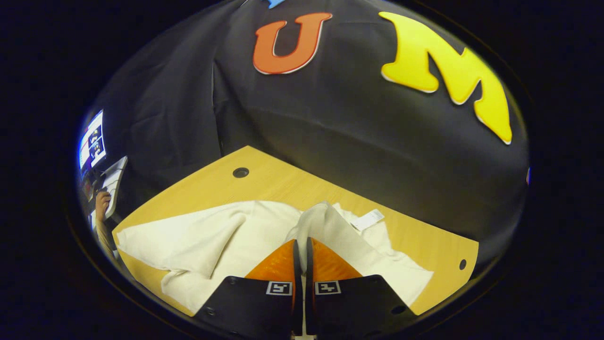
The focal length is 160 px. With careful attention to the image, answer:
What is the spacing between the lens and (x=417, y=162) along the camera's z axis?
268 millimetres

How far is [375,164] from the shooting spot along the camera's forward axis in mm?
341

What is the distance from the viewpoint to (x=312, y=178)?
1.558ft

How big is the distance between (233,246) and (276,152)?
38.7 cm

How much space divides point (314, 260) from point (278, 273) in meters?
0.031

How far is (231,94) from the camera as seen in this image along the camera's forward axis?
51.5 centimetres

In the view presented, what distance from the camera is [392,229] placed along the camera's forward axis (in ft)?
1.037

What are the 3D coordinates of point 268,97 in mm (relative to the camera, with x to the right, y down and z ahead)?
(-109, -274, 418)

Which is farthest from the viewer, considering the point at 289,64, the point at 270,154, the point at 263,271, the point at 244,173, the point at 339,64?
the point at 270,154

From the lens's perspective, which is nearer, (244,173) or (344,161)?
(344,161)

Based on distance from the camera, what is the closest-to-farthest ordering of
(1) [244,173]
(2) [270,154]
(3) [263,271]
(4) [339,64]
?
(3) [263,271], (4) [339,64], (1) [244,173], (2) [270,154]

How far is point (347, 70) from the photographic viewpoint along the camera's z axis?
246 millimetres

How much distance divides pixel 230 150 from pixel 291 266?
0.801 metres

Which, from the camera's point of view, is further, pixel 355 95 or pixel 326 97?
pixel 326 97

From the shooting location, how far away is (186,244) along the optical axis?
22.1cm

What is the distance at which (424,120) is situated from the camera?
210mm

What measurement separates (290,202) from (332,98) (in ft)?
1.018

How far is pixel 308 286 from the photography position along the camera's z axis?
2.55 inches

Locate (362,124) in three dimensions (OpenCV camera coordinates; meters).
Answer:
(0.134, -0.126, 0.306)

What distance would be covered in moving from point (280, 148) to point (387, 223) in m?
0.425

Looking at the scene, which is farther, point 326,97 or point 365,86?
point 326,97

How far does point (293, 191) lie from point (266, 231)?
0.158m

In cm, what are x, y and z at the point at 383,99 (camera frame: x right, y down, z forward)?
(16.8, -17.3, 24.4)
